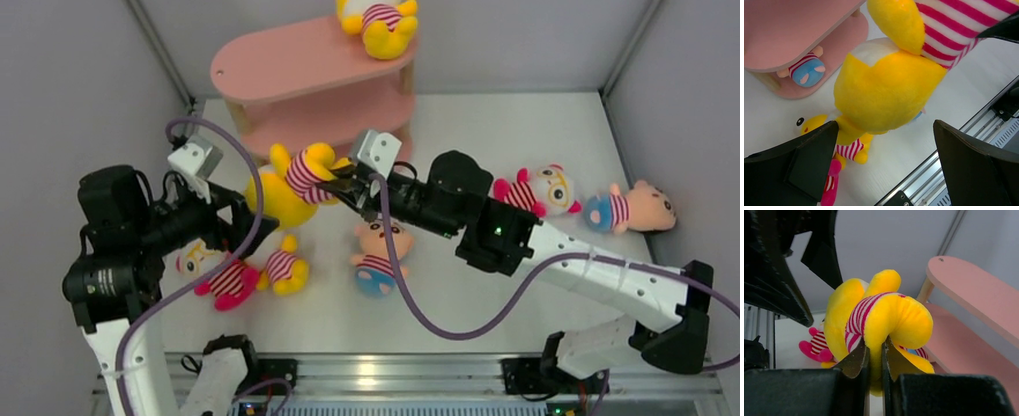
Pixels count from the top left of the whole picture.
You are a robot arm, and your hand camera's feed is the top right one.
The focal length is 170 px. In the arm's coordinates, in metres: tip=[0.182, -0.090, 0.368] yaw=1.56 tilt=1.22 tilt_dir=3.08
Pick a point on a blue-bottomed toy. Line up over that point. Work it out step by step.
Blue-bottomed toy: at (806, 73)
Going straight down, the gripper lands at: (884, 124)
Error right in the picture ≈ -0.174 m
Error up in the picture ≈ 0.186 m
Picture right, in the arm's axes = (cos(yaw), sin(yaw)) = (cos(1.56), sin(1.56)) = (0.011, 1.000)
Picture up, in the arm's axes = (-sin(yaw), cos(yaw)) = (-1.000, 0.011)
Move = error right × picture right + error up × picture up = -0.174 × (0.011, 1.000) + 0.186 × (-1.000, 0.011) = (-0.188, -0.172) m
New position = tip + move = (0.182, -0.090) + (-0.188, -0.172) = (-0.006, -0.262) m
Length of the move = √((-0.188)² + (-0.172)²) = 0.255 m
Already lined up (within 0.02 m)? 0.255 ≥ 0.02, so no
